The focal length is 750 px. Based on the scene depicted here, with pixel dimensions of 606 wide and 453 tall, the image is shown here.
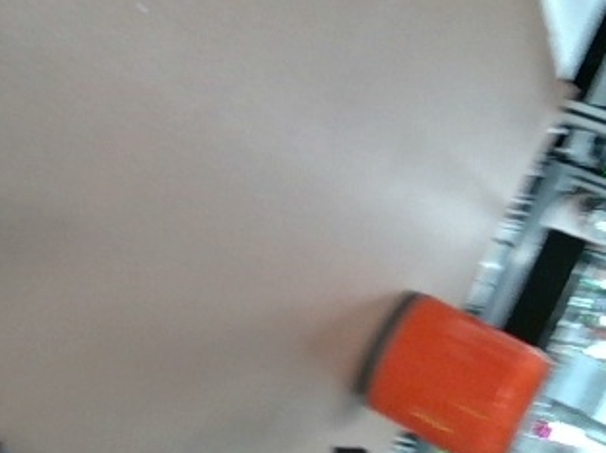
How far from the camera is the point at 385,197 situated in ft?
2.648

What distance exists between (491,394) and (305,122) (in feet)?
1.783

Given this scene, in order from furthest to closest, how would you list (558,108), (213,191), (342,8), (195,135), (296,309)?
(558,108) > (296,309) > (342,8) > (213,191) > (195,135)

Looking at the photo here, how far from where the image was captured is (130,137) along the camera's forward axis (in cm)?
39.2

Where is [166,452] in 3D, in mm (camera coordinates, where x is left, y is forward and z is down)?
(110, 594, 182)

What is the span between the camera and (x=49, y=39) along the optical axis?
31.4 cm

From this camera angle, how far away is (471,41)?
0.855 m

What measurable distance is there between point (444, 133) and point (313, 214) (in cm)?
30.9

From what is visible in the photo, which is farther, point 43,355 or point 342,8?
point 342,8

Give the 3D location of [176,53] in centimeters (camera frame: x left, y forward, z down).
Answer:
(6.8, 39.7, -9.4)

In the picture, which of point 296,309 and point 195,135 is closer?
point 195,135

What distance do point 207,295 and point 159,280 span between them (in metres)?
0.073

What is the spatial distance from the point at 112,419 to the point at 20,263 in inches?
7.14

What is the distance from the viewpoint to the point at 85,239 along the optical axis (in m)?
0.393

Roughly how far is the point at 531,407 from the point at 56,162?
0.806 meters

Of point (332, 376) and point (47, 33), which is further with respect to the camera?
point (332, 376)

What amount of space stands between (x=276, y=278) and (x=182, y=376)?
0.420ft

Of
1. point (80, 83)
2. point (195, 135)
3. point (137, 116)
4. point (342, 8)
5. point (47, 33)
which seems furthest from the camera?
point (342, 8)

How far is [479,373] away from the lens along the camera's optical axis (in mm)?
980

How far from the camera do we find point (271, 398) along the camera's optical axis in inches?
30.01

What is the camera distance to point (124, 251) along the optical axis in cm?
43.1

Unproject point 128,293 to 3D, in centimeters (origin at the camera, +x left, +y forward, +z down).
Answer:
(10.7, 45.1, 4.2)

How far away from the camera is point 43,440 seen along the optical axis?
0.435 metres
